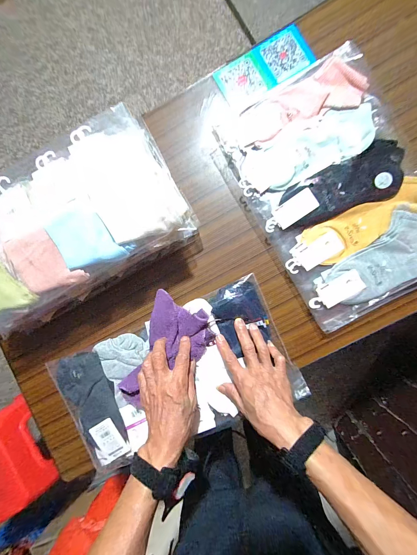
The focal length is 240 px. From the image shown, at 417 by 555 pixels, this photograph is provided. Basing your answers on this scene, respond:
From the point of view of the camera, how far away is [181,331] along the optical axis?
0.437 m

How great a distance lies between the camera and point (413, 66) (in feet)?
1.432

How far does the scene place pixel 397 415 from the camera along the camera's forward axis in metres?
0.854

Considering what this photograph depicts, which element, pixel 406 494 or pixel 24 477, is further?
pixel 24 477

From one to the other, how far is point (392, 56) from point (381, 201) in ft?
0.948

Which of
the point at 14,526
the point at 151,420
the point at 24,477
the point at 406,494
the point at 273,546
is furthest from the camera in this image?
the point at 14,526

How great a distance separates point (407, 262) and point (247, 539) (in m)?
0.556

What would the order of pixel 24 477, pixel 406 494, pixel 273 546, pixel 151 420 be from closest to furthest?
pixel 151 420
pixel 273 546
pixel 406 494
pixel 24 477

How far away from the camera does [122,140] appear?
1.290 feet

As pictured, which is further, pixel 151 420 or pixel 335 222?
pixel 335 222

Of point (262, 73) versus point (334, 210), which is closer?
point (334, 210)

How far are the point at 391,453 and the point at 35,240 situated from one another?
1161 millimetres

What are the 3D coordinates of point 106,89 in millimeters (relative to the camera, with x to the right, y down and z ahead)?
(-554, -1020, 1295)

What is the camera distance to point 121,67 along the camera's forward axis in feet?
4.180

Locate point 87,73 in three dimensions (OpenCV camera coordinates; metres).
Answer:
(-0.659, -1.110, 1.303)

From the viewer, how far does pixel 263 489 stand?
1.705ft

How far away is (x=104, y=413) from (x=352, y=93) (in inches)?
28.27

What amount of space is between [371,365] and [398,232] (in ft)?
3.054

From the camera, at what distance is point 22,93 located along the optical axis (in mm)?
1330

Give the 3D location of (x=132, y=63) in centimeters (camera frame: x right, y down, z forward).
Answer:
(-40.3, -113.1, 126.3)

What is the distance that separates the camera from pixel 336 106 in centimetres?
39.6

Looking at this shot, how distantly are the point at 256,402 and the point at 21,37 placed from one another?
6.919 feet

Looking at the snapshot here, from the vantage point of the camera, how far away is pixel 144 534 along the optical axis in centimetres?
29.7
